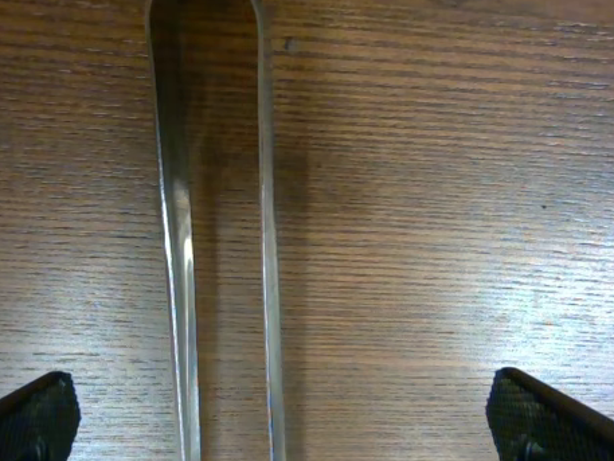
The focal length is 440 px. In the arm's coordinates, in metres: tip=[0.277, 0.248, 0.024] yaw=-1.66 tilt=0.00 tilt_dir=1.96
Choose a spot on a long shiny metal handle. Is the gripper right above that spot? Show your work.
Long shiny metal handle: at (182, 265)
Where the gripper would land: (284, 302)
Error right in the picture ≈ -0.029 m
Error up in the picture ≈ 0.012 m
Picture right, in the arm's axes = (cos(yaw), sin(yaw)) = (cos(-1.66), sin(-1.66)) = (-0.089, -0.996)
Picture up, in the arm's axes = (-sin(yaw), cos(yaw)) = (0.996, -0.089)
Move = error right · picture right + error up · picture up = -0.029 · (-0.089, -0.996) + 0.012 · (0.996, -0.089) = (0.015, 0.028) m
Target = tip + move = (0.277, 0.248) + (0.015, 0.028) = (0.292, 0.276) m
Length of the move = √(0.015² + 0.028²) = 0.032 m
Lined up (within 0.02 m)? 0.032 ≥ 0.02, so no
